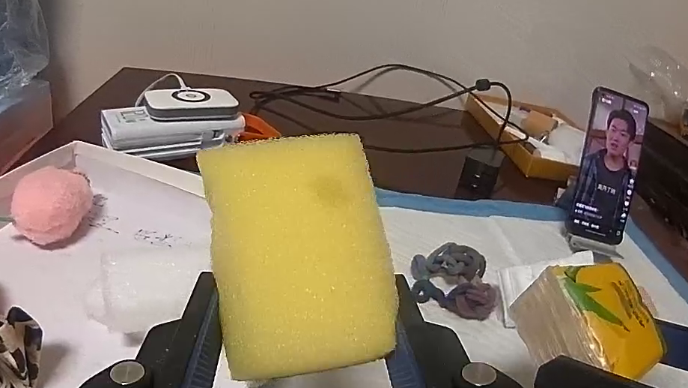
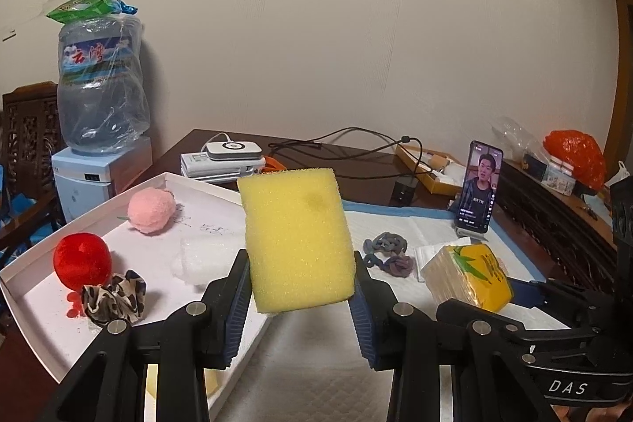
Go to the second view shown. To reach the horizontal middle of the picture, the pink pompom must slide right.
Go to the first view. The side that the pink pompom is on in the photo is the left.
